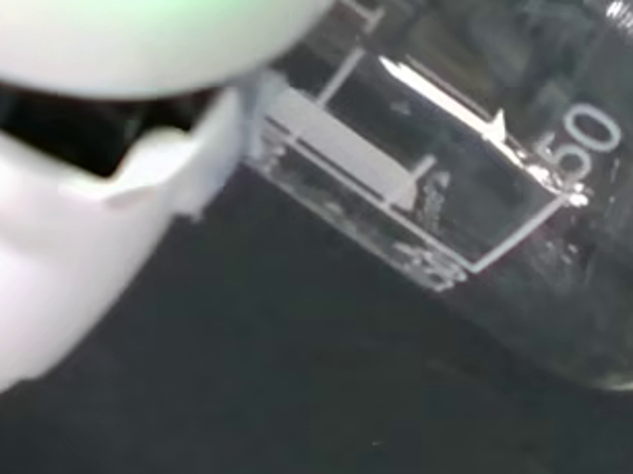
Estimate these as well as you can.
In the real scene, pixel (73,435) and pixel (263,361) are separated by 4 centimeters, point to point.
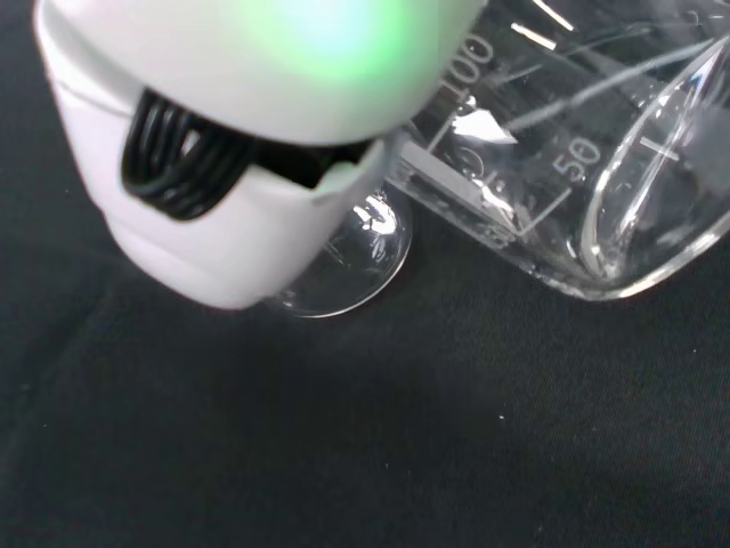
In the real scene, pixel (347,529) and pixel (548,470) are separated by 6 centimeters, point to point.
